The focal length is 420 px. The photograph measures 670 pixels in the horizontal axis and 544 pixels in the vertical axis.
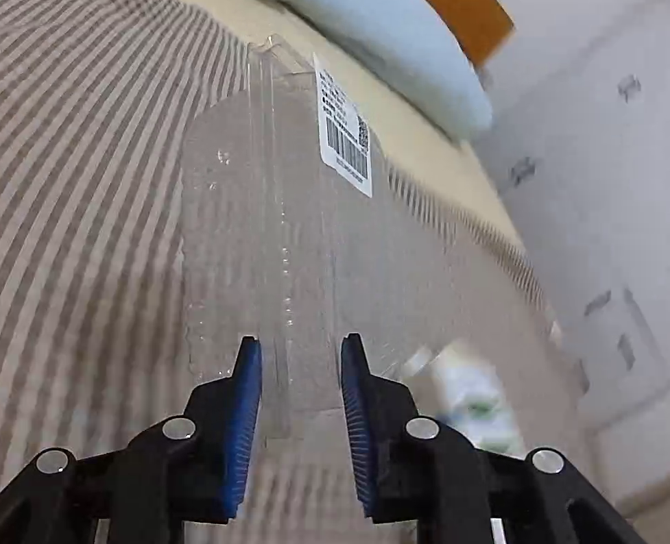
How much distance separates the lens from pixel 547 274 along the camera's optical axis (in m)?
1.667

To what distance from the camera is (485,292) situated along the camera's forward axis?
2.460 ft

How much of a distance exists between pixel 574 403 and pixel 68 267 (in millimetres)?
1004

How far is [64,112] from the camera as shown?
233 millimetres

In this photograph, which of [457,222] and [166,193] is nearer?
[166,193]

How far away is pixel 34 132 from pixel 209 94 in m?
0.215

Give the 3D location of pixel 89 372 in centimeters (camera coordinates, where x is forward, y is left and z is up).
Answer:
(17.4, 11.5, -5.0)

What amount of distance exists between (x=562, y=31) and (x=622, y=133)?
2.235 feet

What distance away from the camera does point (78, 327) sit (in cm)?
18.1

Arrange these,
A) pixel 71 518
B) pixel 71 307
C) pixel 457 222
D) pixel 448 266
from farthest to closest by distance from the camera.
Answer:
pixel 457 222, pixel 448 266, pixel 71 307, pixel 71 518

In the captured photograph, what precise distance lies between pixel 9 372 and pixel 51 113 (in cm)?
17.9

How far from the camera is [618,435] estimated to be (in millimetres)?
1187

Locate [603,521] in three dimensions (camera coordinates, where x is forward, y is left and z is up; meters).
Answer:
(0.052, -0.046, -0.043)

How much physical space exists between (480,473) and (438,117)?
1377 mm

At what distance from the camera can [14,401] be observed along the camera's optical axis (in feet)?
0.451

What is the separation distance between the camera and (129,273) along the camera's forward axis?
0.222 m

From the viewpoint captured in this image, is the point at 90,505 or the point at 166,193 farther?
the point at 166,193

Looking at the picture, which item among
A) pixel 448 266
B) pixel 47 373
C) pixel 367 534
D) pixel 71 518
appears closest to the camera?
pixel 71 518

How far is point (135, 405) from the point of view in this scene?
18.4cm

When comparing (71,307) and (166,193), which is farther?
(166,193)

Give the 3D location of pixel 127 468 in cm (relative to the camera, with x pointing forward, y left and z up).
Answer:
(6.3, 3.6, -3.6)

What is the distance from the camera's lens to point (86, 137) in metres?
0.239

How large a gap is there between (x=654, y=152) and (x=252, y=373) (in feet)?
6.571
